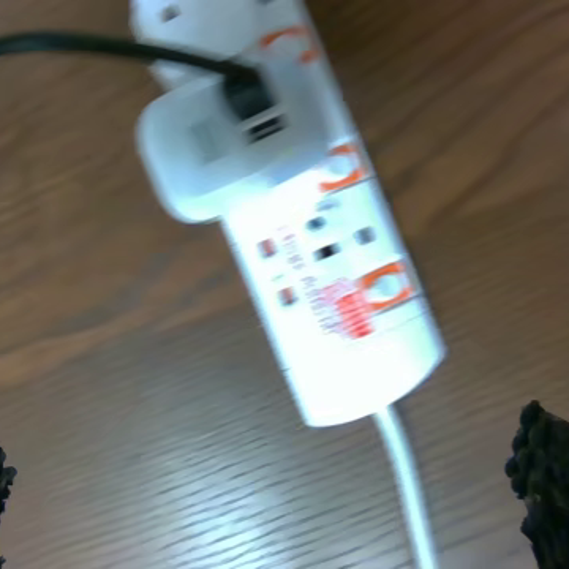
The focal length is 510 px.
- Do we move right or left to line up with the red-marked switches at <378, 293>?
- The answer is right.
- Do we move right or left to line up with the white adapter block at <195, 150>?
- The answer is left.
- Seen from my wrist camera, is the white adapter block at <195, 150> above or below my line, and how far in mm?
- You need 37 mm up.
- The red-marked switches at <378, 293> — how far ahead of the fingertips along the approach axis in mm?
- I'd say 122 mm.
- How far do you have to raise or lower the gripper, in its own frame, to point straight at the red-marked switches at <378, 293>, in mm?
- You'd move 22 mm down.
